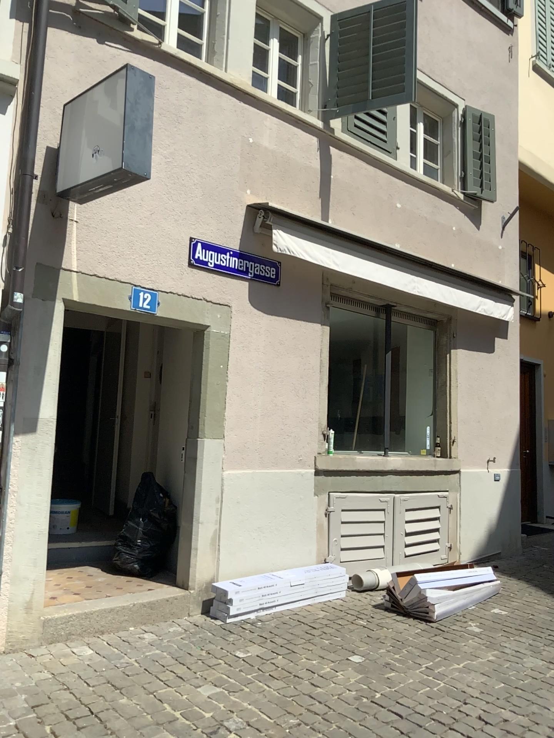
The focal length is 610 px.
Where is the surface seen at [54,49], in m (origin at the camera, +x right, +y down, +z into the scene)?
(-1.43, -2.03, 3.92)

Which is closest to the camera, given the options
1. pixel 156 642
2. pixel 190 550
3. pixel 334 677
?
pixel 334 677

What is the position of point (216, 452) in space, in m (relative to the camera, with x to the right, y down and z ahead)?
(-0.46, 0.64, 4.61)

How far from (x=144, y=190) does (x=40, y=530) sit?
2347 millimetres

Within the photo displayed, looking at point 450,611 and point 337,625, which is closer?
point 337,625

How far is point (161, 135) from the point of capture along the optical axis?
4.39 meters

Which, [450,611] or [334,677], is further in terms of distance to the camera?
[450,611]

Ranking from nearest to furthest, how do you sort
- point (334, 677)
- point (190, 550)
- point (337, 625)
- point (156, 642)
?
point (334, 677) < point (156, 642) < point (337, 625) < point (190, 550)

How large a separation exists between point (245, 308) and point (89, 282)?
129 cm

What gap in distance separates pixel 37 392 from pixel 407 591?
9.81ft

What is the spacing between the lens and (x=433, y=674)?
3.57 metres

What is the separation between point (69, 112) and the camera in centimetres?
368

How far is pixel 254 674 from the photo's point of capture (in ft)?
11.1

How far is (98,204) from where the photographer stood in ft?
13.2

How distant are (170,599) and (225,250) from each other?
260cm

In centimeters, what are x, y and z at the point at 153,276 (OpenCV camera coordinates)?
(-88, -63, 432)

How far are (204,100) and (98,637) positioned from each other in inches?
152

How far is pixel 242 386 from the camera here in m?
4.82

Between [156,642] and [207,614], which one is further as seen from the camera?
[207,614]

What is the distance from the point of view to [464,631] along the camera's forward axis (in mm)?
4324

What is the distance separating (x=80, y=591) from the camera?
416cm

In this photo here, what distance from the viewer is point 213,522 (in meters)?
4.58

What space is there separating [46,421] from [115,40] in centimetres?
262
